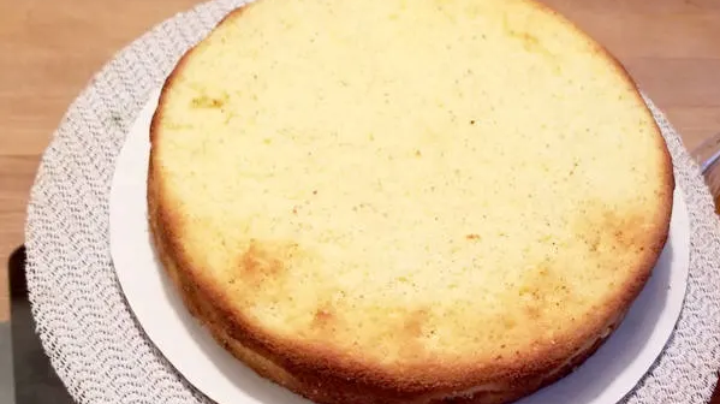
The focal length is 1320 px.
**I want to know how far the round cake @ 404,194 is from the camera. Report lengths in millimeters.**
575 millimetres

